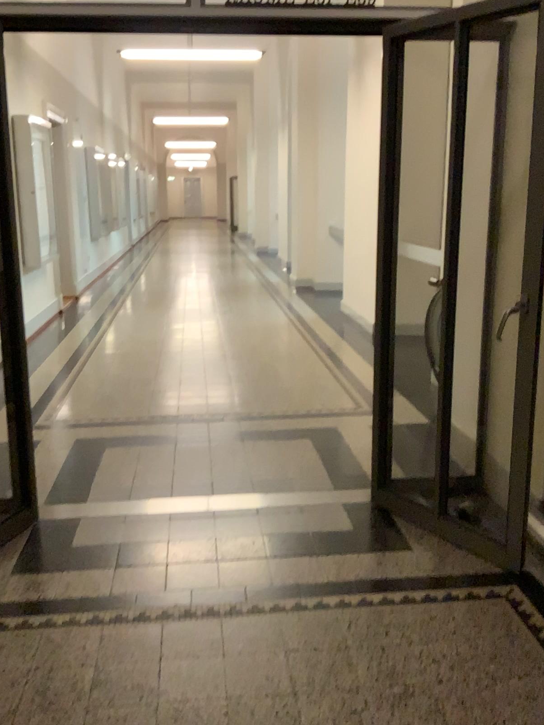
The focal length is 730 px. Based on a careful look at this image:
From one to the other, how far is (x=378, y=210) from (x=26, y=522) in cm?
207

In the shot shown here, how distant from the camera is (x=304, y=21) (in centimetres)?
298

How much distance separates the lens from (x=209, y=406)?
4922 mm

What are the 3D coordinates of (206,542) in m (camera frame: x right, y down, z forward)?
(-0.28, 0.76, 3.07)

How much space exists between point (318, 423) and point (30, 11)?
2820mm

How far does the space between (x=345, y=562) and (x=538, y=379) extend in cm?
103

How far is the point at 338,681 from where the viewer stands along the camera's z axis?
222 cm

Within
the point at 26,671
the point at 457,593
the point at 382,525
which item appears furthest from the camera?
the point at 382,525

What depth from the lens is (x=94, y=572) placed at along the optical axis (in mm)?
2829

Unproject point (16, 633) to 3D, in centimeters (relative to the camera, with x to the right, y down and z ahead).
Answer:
(-86, 91, 246)

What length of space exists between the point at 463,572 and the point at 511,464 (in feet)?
1.50

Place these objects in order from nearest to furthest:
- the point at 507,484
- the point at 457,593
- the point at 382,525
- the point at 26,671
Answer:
the point at 26,671, the point at 457,593, the point at 507,484, the point at 382,525

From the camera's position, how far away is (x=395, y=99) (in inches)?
118

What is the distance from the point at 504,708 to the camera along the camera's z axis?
6.94ft

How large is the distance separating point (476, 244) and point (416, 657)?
2.00 m

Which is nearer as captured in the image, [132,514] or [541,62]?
[541,62]

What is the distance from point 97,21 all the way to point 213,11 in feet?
1.57

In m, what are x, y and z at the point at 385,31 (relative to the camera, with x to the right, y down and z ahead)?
(0.47, -1.36, 2.95)

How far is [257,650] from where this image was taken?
7.76 ft

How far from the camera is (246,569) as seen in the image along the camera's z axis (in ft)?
9.35

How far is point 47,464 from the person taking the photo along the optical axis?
3.91 meters

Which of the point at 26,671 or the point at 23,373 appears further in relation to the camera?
the point at 23,373

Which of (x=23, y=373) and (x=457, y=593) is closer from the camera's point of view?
(x=457, y=593)
